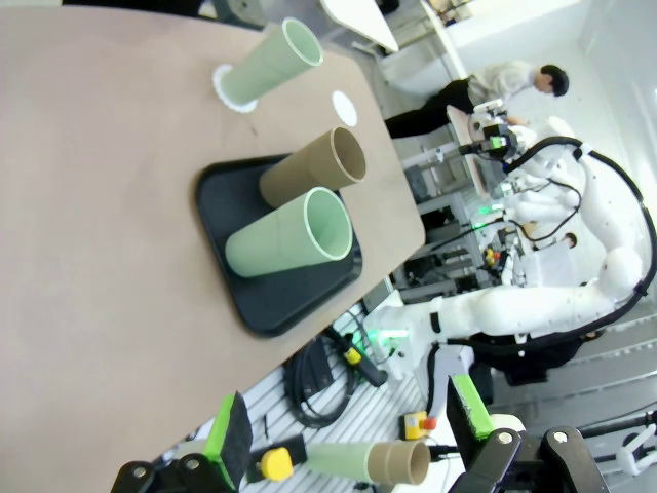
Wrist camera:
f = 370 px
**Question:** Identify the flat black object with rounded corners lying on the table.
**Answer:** It is a tray.

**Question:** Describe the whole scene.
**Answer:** A tan table holds a black tray with a brown cup and a pale green cup on it, and another pale green cup stands nearby on a white coaster. White robot arms are on the right, and a person in a dark cap is in the background of the bright room. Black and green gripper fingers reach in at the bottom of the view.

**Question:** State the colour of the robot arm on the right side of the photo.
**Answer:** The robot arm is white, with a black cable running along it.

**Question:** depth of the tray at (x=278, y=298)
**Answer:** ~561 mm

